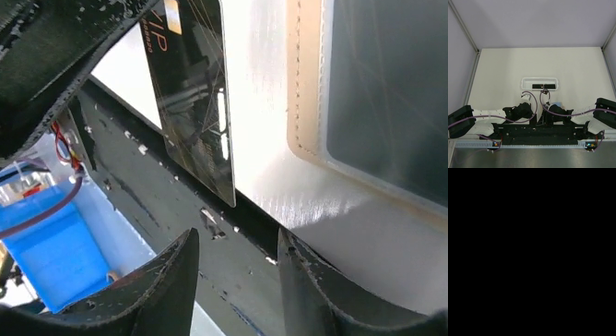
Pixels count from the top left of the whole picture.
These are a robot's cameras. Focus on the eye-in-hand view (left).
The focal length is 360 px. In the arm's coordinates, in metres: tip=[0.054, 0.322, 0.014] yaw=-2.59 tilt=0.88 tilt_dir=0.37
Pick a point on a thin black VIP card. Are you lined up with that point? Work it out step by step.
Thin black VIP card: pixel (191, 92)
Where the gripper would land if lowered straight down: (258, 223)
Offset right in the image ≈ -0.034 m
Offset up in the image ≈ 0.049 m
Image right, in the arm's axes = (cos(yaw), sin(yaw)) = (cos(-2.59), sin(-2.59)) = (-0.852, -0.524)
Image up, in the arm's axes = (-sin(yaw), cos(yaw)) = (0.524, -0.852)
Move = offset right · image right + offset up · image up = -0.034 · (-0.852, -0.524) + 0.049 · (0.524, -0.852) = (0.055, -0.024) m
New position = tip + move = (0.054, 0.322) + (0.055, -0.024) = (0.109, 0.298) m
Length of the move = √(0.055² + (-0.024)²) = 0.060 m
Lined up (within 0.02 m)? 0.060 ≥ 0.02, so no
